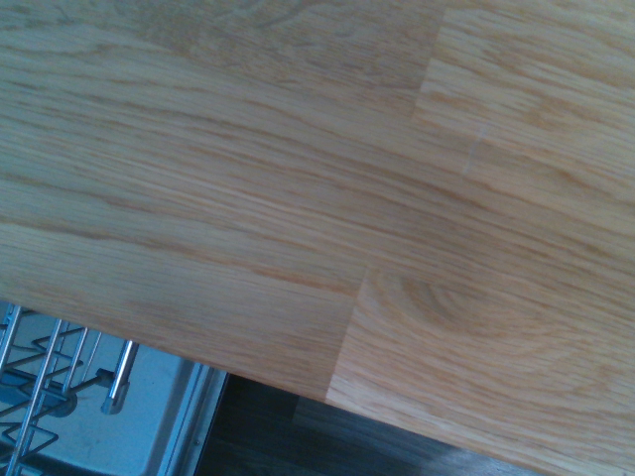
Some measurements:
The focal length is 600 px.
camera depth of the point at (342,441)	1229 millimeters
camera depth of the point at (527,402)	271 millimeters
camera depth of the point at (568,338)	270 millimeters
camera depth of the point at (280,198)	270 millimeters
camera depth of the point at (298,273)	272 millimeters
